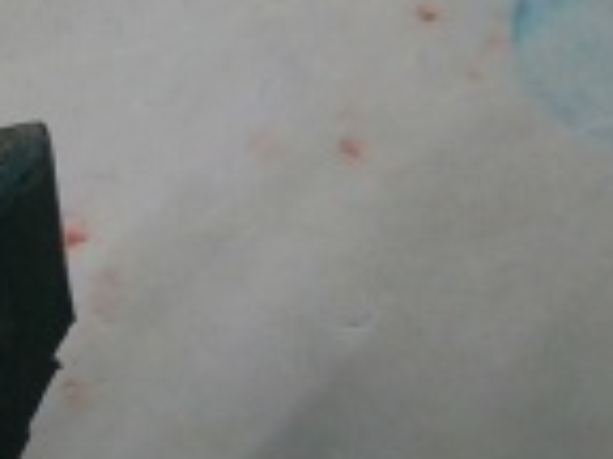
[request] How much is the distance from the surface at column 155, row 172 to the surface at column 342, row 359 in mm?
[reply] 45 millimeters
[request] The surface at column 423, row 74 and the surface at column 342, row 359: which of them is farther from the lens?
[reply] The surface at column 423, row 74
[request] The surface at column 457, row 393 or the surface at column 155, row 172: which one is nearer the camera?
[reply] The surface at column 457, row 393
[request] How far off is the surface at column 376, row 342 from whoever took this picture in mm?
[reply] 127 millimeters
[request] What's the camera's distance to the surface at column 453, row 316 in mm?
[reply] 127 millimeters
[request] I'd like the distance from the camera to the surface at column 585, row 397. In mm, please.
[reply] 118 millimeters
